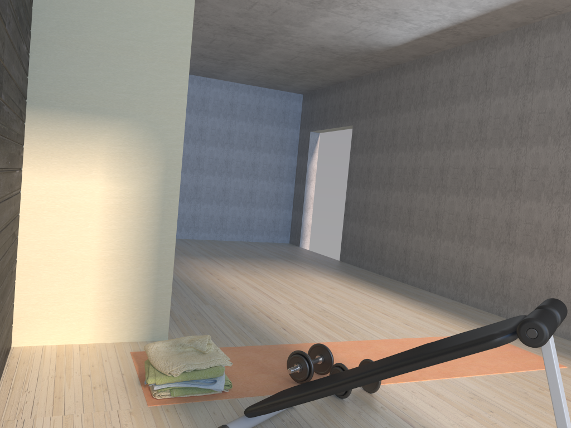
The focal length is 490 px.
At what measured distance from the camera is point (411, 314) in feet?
14.7

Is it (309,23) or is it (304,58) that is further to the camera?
(304,58)

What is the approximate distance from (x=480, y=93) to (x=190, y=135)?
486 cm

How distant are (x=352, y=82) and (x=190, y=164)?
3.00 m

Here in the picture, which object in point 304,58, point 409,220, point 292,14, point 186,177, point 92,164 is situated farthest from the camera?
point 186,177

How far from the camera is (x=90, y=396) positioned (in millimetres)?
2282

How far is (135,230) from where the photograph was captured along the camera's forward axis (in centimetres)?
302

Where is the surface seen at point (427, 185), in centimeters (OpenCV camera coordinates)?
(166, -34, 580)

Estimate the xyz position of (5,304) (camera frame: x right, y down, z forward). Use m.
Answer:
(-1.33, 0.43, 2.35)

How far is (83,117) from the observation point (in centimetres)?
285

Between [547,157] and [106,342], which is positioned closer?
[106,342]

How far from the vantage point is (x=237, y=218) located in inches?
347

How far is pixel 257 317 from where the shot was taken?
12.8ft

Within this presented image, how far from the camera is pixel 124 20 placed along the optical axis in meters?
2.89

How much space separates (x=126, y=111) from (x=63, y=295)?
1147 millimetres

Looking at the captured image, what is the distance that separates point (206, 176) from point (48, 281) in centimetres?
575

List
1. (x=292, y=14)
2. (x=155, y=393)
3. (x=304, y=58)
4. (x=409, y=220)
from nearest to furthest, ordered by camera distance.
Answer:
(x=155, y=393) → (x=292, y=14) → (x=409, y=220) → (x=304, y=58)

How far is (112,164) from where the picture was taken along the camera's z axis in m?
2.94

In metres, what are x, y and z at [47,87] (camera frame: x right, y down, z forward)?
(-1.33, -0.71, 2.77)

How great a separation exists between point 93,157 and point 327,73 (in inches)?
198

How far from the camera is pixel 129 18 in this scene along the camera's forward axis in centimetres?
290

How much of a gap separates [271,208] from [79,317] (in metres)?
6.23

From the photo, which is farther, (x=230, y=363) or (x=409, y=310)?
(x=409, y=310)
